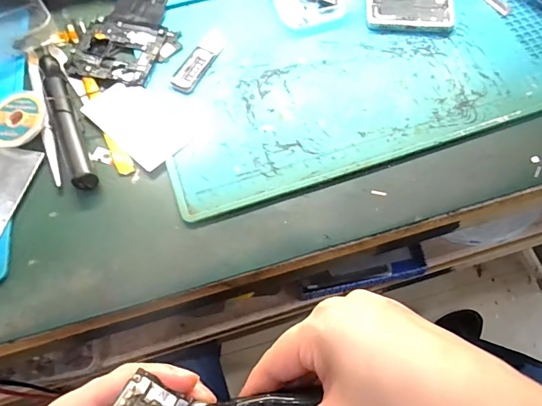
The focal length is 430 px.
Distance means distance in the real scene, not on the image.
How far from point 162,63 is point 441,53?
231 mm

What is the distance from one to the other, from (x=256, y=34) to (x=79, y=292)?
247 mm

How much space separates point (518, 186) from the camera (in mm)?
296

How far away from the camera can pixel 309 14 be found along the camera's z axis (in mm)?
383

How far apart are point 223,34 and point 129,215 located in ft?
0.582

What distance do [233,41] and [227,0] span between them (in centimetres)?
4.8

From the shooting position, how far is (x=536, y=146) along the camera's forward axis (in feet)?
1.016

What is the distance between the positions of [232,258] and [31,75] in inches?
8.73

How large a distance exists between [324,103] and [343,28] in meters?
0.082

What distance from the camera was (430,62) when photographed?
1.162ft

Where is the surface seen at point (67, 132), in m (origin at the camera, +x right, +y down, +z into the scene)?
(-0.144, -0.050, 0.326)

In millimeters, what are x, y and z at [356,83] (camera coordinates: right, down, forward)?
(70, -97, 349)

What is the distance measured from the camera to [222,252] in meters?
0.286

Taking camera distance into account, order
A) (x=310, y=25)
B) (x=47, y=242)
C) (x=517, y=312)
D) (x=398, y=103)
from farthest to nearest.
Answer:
(x=517, y=312) > (x=310, y=25) > (x=398, y=103) > (x=47, y=242)

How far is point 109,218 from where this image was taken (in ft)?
1.007

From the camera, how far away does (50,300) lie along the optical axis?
0.915 feet

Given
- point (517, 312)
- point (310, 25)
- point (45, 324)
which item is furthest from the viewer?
point (517, 312)

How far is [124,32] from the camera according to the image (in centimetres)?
37.9

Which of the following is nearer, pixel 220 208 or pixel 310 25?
pixel 220 208

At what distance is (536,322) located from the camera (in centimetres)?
101.5

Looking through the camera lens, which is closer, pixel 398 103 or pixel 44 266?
pixel 44 266

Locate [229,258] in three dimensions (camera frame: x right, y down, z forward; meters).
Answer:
(-0.026, 0.037, 0.284)
